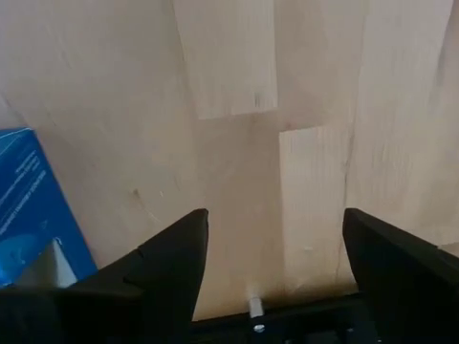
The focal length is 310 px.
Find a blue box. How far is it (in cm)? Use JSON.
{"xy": [3, 210], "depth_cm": 14.0}
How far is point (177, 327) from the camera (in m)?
0.07
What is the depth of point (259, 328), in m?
0.27
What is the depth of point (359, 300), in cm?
27.2
